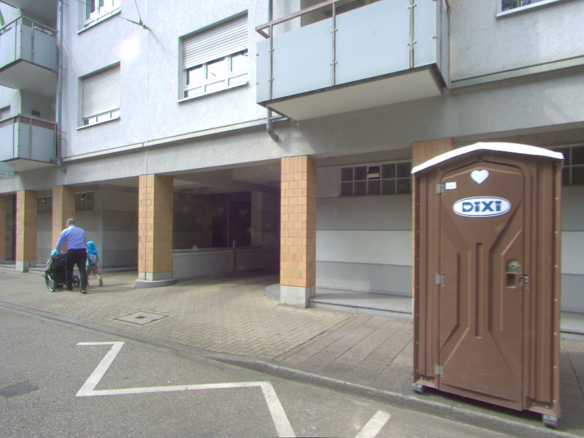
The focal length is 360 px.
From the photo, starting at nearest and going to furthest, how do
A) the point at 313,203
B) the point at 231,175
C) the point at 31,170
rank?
the point at 313,203 → the point at 231,175 → the point at 31,170

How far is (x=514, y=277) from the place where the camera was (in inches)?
112

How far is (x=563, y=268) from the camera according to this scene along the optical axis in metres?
2.62

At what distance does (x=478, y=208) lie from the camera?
2988 millimetres

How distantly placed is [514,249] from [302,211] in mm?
4354

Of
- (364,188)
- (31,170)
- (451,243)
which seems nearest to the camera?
(451,243)

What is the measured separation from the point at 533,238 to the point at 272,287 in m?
6.05

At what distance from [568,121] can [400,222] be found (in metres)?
3.16

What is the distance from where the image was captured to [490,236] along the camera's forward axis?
115 inches

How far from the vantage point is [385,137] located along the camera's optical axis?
6002mm

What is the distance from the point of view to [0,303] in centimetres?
788

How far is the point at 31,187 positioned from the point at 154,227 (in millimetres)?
6827

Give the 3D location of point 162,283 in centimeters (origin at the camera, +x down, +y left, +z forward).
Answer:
(156, 326, 915)

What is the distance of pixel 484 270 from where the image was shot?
2949mm

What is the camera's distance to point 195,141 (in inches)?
336

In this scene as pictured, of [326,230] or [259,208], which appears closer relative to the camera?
[326,230]

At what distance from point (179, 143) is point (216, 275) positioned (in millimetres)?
3984

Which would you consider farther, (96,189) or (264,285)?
(96,189)

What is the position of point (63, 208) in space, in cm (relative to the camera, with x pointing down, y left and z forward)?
(-33, 725, 1167)

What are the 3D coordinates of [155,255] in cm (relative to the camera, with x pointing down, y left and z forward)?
(90, 348, 925)

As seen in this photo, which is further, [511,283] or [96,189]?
[96,189]

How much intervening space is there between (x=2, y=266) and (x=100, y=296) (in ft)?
30.0

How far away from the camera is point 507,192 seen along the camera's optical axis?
2.85m
